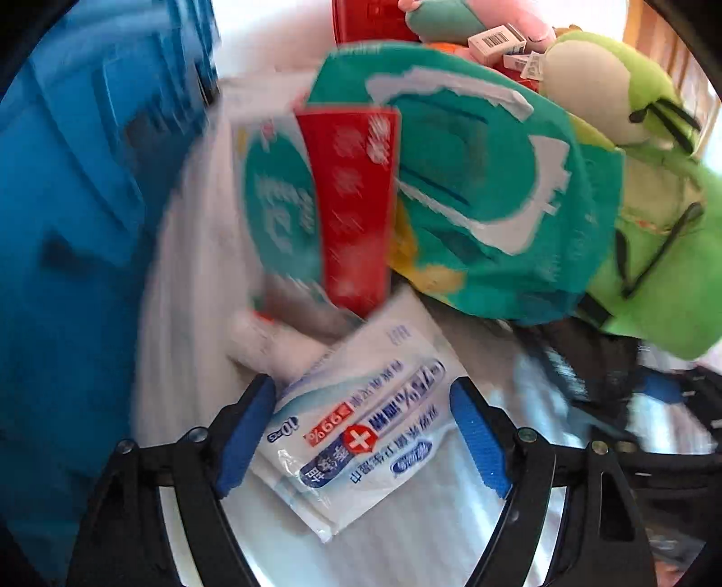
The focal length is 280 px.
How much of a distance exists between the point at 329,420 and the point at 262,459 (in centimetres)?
3.4

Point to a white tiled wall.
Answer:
(270, 35)

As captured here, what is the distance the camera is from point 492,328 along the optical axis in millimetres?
138

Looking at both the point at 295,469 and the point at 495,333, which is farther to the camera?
the point at 495,333

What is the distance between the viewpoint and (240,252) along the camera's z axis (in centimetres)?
14.8

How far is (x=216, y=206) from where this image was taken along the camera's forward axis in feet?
0.563

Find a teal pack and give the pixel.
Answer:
(478,190)

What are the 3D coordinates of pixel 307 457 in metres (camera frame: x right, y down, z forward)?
(-0.019, 0.057, 0.090)

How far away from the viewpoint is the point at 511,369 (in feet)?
0.405

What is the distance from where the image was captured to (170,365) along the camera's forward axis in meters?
0.120

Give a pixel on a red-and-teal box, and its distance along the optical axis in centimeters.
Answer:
(325, 203), 9.7 centimeters

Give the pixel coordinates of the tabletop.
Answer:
(429, 542)

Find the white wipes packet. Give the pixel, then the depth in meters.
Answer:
(361,433), 0.093 meters

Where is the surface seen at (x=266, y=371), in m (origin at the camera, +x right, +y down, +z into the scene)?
(-0.039, 0.029, 0.111)

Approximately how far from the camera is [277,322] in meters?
0.121

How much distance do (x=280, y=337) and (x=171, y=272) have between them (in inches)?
3.93

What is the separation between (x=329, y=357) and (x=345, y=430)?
2.9 cm

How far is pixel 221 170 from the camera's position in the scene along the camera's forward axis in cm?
19.4

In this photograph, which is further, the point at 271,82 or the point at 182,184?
the point at 271,82

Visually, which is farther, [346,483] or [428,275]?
[428,275]

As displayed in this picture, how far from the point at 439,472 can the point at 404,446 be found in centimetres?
2.0

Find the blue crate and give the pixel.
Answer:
(81, 203)

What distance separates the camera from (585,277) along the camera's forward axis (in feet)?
0.298
